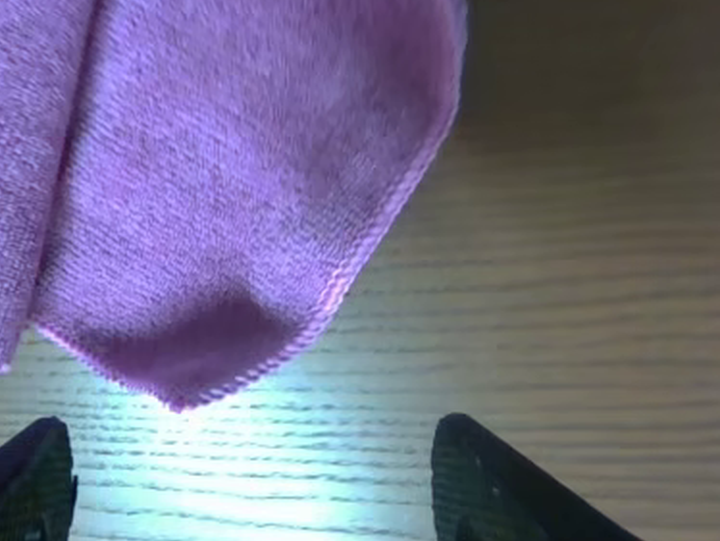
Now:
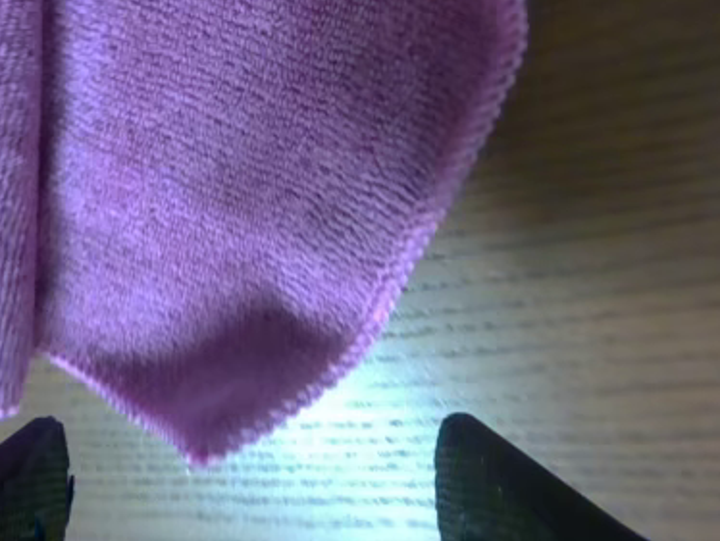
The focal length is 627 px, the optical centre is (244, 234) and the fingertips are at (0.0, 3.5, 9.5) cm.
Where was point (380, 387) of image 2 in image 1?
[317, 375]
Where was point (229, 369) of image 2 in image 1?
[199, 346]
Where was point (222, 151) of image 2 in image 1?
[217, 165]
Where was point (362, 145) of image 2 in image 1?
[330, 172]
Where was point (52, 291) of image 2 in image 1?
[51, 269]
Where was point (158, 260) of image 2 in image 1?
[149, 251]
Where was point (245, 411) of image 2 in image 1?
[215, 375]
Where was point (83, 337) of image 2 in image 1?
[71, 313]
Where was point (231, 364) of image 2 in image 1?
[201, 342]
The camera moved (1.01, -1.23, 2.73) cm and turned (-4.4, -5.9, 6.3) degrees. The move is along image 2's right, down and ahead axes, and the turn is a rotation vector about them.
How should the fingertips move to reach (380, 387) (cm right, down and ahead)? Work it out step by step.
Same point in image 1: (317, 375)
Lens distortion: small
Corrected for the turn = (317, 375) rotated by (4.4, 5.9, -6.3) degrees = (394, 315)
Parallax in y = 315 - 387 = -72 px
Pixels from centre = 315 - 234 = 81 px
Depth = (focal length × move down - pixels from centre × move ahead) / parallax = (627 × (-1.23) - 81 × 2.73) / (-72) = (-771.21 - 221.13) / (-72) = -992.34 / (-72) = 13.8 cm
Right of the camera = (x - centre x) × depth / focal length = (380 - 244) × 13.8 / 627 = 3.0 cm
Down from the camera = (y - centre y) × depth / focal length = (387 - 234) × 13.8 / 627 = 3.4 cm
Offset = (right, down, depth) - fingertips = (3.0, 3.4, 13.8) - (0.0, 3.5, 9.5) = (3.0, -0.1, 4.3) cm
Is that point where the fingertips would close? no
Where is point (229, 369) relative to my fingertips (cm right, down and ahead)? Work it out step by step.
Same point in image 1: (199, 346)
Lens distortion: small
Corrected for the turn = (199, 346) rotated by (4.4, 5.9, -6.3) degrees = (273, 298)
Parallax in y = 298 - 369 = -71 px
Pixels from centre = 298 - 234 = 64 px
Depth = (focal length × move down - pixels from centre × move ahead) / parallax = (627 × (-1.23) - 64 × 2.73) / (-71) = (-771.21 - 174.72) / (-71) = -945.93 / (-71) = 13.3 cm
Right of the camera = (x - centre x) × depth / focal length = (229 - 244) × 13.3 / 627 = -0.3 cm
Down from the camera = (y - centre y) × depth / focal length = (369 - 234) × 13.3 / 627 = 2.9 cm
Offset = (right, down, depth) - fingertips = (-0.3, 2.9, 13.3) - (0.0, 3.5, 9.5) = (-0.3, -0.6, 3.8) cm
Is that point where the fingertips would close? no
